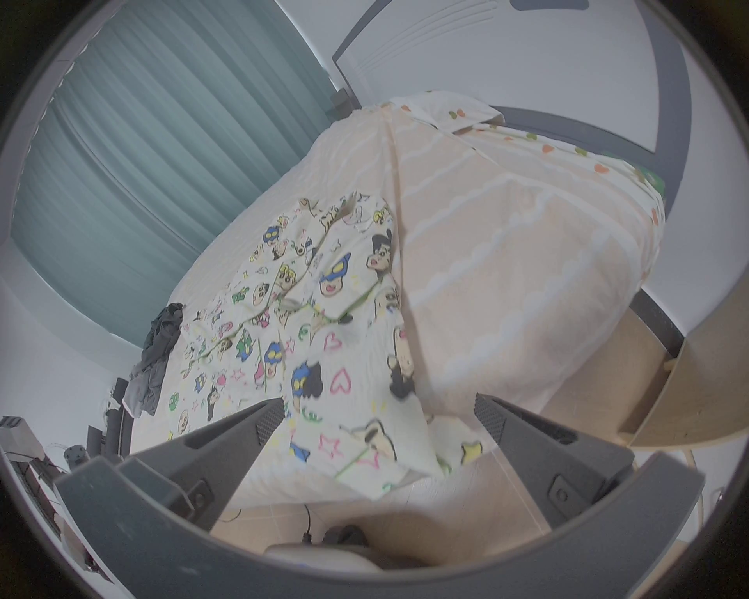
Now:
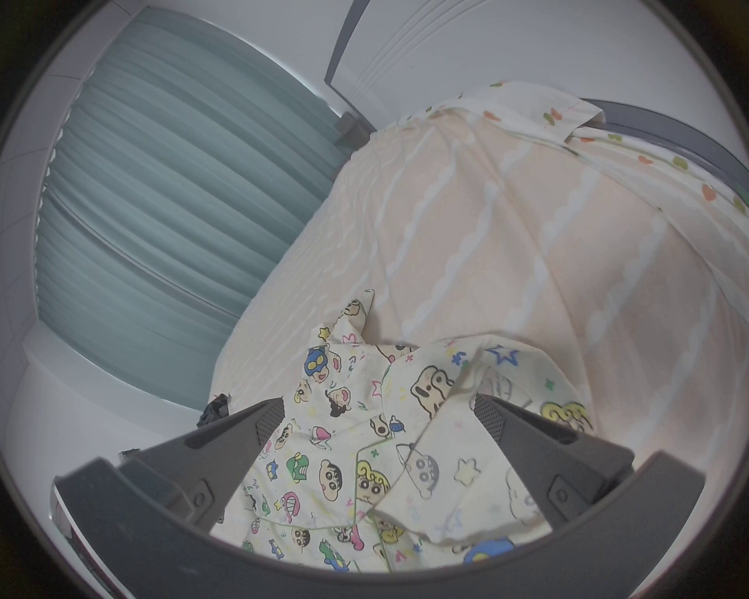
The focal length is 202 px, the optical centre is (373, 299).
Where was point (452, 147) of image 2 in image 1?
[379, 122]
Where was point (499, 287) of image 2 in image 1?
[373, 180]
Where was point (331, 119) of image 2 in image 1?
[329, 90]
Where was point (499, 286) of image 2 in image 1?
[373, 180]
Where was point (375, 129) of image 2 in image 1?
[360, 107]
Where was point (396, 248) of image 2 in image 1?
[336, 172]
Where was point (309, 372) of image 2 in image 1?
[265, 239]
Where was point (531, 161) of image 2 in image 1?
[411, 131]
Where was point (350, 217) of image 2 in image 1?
[318, 163]
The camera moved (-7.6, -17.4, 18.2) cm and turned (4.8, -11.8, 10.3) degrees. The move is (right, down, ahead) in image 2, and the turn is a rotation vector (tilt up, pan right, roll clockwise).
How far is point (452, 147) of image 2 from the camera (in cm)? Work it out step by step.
Match in image 1: (379, 122)
Lens distortion: too large to triangulate
Depth by eye: about 20.2 cm
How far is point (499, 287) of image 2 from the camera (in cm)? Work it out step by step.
Match in image 1: (373, 180)
Lens distortion: too large to triangulate
Depth by eye: about 15.6 cm
